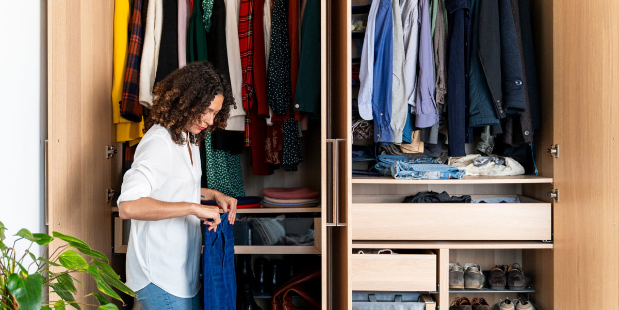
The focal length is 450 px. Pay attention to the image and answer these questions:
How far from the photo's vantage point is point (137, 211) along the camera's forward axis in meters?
1.35

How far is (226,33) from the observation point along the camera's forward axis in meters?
2.32

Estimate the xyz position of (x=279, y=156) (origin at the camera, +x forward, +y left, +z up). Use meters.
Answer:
(2.40, 0.16, -0.01)

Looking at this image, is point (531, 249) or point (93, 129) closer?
point (93, 129)

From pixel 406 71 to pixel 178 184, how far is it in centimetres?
130

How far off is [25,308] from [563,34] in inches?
89.3

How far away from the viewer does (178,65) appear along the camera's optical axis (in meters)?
2.27

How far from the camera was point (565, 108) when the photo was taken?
206 cm

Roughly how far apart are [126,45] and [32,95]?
668 mm

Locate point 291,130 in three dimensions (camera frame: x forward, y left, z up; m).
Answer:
(2.33, 0.09, 0.12)

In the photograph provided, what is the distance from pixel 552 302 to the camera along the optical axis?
2.23m

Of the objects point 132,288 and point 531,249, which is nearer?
point 132,288

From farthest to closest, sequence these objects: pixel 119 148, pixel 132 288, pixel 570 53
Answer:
pixel 119 148
pixel 570 53
pixel 132 288

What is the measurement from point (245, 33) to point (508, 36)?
51.9 inches

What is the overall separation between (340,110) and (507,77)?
86cm

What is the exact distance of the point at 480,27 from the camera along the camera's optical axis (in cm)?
223

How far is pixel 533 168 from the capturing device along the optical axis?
8.03 feet

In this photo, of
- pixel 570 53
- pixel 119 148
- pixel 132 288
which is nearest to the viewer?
pixel 132 288

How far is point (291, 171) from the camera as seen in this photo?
9.06 ft

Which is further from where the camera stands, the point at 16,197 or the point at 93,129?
the point at 93,129

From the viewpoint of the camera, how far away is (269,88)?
2254 mm

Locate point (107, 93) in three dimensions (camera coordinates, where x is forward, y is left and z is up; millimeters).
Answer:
(2209, 993, 303)

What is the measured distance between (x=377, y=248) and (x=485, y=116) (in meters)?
0.84
